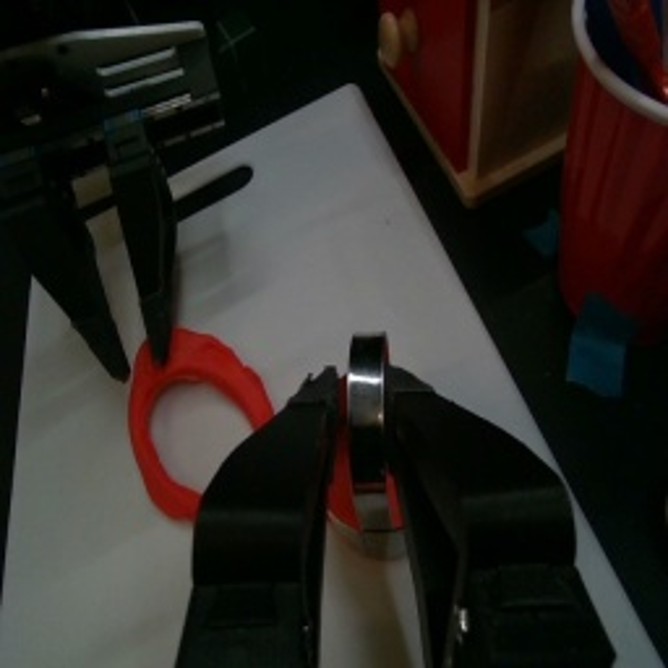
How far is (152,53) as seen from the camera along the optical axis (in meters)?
0.188

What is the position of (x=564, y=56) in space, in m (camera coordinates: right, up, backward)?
(0.134, 0.121, -0.235)

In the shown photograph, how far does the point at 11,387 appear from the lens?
265 mm

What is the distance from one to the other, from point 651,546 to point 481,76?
18.8 cm

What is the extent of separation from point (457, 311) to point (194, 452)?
0.517 feet

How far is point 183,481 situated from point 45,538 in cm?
7.9

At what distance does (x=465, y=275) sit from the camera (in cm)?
24.4

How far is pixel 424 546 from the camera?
10.6 centimetres

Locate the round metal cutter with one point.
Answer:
(371,426)

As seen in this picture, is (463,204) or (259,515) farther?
(463,204)

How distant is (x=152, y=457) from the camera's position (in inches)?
8.25

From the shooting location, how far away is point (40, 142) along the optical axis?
0.185m

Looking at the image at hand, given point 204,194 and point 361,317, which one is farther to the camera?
point 204,194

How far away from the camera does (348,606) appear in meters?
0.181

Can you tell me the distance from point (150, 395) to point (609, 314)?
240 millimetres

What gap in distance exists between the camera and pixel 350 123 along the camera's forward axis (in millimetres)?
315

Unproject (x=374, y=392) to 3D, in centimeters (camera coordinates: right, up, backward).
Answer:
(1.2, -1.3, -11.8)

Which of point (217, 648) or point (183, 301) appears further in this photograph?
point (183, 301)
